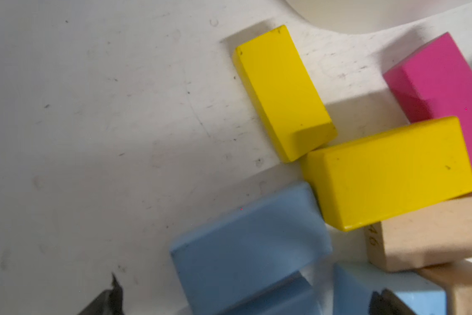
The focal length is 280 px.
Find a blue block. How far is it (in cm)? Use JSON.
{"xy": [247, 250], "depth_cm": 11.0}
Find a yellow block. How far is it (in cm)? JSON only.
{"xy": [275, 77], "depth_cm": 11.7}
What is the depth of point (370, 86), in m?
0.135
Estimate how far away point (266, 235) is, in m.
0.111
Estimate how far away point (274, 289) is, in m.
0.121
